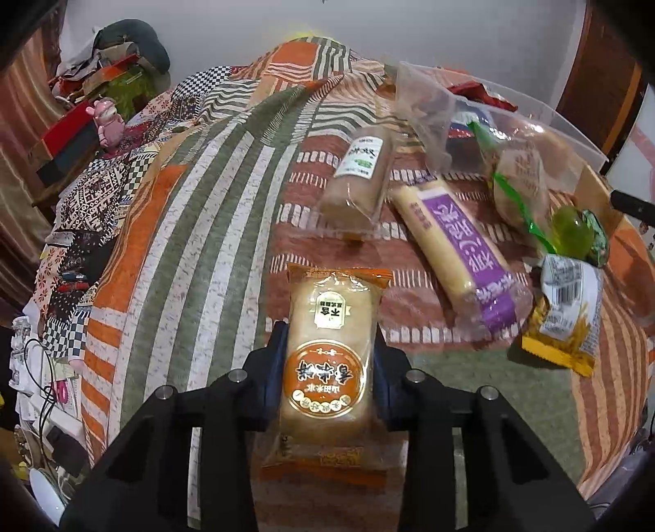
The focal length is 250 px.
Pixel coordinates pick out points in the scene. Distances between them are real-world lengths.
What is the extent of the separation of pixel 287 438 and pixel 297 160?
0.194 meters

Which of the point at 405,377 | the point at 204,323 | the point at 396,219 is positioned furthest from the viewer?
the point at 396,219

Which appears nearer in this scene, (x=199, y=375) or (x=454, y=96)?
(x=199, y=375)

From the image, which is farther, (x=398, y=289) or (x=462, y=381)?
(x=398, y=289)

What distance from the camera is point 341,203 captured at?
0.148 metres

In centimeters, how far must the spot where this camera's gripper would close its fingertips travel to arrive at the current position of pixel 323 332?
3.4

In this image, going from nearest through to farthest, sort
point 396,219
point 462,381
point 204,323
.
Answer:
point 462,381, point 204,323, point 396,219

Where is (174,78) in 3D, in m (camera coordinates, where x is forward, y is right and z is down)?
(1.030, -0.968, -1.175)

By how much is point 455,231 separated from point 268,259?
4.43 inches

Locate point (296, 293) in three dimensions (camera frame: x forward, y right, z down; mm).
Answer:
(109, -14, 12)

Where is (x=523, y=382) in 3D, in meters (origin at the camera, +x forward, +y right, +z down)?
(0.096, 0.108, 0.065)

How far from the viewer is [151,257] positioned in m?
0.127

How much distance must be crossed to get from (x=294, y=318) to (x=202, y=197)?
11.9 cm

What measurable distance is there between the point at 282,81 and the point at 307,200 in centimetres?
48.0

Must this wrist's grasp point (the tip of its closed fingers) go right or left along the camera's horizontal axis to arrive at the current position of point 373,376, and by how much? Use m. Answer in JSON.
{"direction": "right", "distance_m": 0.018}

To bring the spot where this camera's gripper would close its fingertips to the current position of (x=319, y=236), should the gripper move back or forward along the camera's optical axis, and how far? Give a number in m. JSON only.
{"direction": "forward", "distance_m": 0.027}

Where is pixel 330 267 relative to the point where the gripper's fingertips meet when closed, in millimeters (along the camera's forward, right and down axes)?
(17, 2, -34)

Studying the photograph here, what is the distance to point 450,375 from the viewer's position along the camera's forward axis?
0.362 feet

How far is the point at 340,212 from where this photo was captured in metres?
0.151

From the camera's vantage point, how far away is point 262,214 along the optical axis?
0.176m

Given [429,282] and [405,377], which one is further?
[429,282]

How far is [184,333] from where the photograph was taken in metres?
0.122

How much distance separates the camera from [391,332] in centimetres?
12.8

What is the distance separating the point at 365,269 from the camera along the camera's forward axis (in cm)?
11.8

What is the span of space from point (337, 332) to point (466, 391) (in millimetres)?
55

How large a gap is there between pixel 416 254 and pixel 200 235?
0.142 meters

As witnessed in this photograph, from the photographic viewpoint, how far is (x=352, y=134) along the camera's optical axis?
23.8 cm
